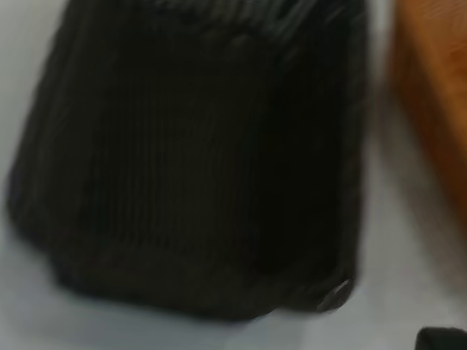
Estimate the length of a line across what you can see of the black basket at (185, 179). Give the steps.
Physical span ~ 20.6 cm
Opposite edges: (33, 107), (360, 130)
Apparent span = sqrt((360 - 33)**2 + (130 - 107)**2) = 328 px
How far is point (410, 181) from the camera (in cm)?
59.0
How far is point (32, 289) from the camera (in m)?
0.478
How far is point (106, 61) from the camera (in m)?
0.573
